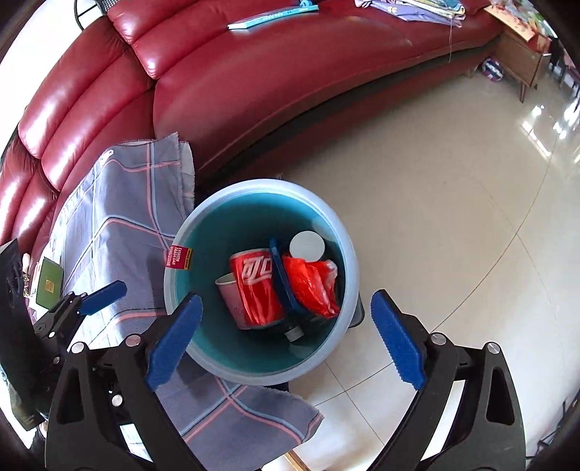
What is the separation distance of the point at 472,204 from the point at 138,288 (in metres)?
0.890

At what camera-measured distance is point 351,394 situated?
49.5 centimetres

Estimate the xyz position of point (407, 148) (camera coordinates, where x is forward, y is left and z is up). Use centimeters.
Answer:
(67.2, -43.2, 30.6)

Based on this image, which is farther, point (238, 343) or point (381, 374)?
point (381, 374)

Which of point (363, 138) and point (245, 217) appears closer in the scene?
point (245, 217)

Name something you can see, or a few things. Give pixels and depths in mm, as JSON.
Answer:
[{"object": "tiled floor", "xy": [435, 217], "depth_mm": 581}, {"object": "cloth-covered desk", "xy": [120, 225], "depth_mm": 267}, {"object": "red sofa", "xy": [254, 91], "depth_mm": 384}, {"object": "bin", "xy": [337, 232], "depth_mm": 214}]

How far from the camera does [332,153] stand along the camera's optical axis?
73.9cm

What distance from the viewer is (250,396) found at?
286 millimetres

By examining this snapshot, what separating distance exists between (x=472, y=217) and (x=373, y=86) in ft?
1.679

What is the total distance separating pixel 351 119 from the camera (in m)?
0.575

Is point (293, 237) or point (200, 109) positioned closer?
point (293, 237)

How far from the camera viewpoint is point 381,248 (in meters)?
0.604

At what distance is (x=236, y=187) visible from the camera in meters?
0.264

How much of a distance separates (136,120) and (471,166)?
1169mm

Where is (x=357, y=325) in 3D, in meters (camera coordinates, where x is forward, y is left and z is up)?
(0.537, -0.187, -0.242)

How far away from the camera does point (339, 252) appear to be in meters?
0.228

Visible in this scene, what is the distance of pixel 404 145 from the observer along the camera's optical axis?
0.677 metres

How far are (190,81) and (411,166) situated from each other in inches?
28.67
